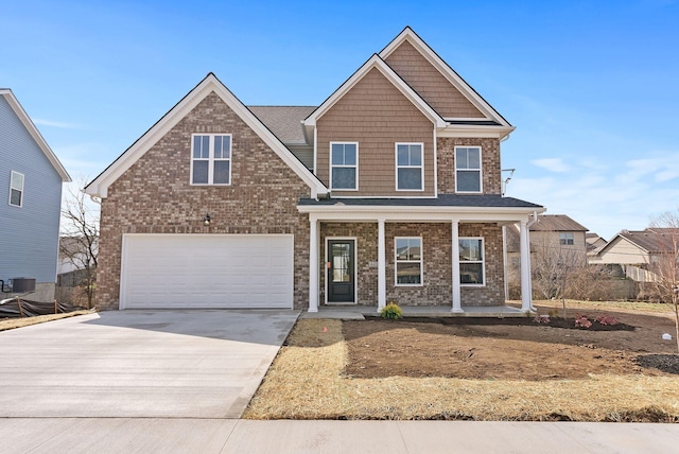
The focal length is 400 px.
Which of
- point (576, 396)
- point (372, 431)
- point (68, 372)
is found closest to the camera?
point (372, 431)

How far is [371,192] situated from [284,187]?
9.81 feet

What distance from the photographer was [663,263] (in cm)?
1069

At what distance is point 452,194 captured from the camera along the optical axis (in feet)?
45.6

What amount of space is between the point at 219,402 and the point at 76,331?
20.5 ft

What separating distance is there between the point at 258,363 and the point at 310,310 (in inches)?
217

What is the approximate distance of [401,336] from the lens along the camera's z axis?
27.6ft

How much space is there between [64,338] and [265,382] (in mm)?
5406

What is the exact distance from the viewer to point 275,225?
12.4 m

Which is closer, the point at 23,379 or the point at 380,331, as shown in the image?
the point at 23,379

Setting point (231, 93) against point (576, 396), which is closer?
point (576, 396)

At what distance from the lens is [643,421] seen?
4230 mm

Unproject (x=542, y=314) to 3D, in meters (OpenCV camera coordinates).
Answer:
(6.28, 2.70, 12.26)

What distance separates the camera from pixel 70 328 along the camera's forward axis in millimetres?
9305

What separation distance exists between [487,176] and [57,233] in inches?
869

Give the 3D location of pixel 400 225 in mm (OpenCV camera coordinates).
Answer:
(2075, -54, 13492)

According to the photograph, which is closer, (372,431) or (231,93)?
(372,431)

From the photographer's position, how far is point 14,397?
4703 millimetres

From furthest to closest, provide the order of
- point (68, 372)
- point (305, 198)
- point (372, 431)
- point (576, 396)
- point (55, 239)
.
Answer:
point (55, 239) → point (305, 198) → point (68, 372) → point (576, 396) → point (372, 431)

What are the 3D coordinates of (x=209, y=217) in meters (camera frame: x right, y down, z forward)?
(-4.07, -0.28, 12.43)

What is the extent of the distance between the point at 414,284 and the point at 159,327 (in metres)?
7.89

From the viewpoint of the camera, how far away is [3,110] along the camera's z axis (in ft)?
58.2

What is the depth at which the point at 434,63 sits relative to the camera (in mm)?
14734
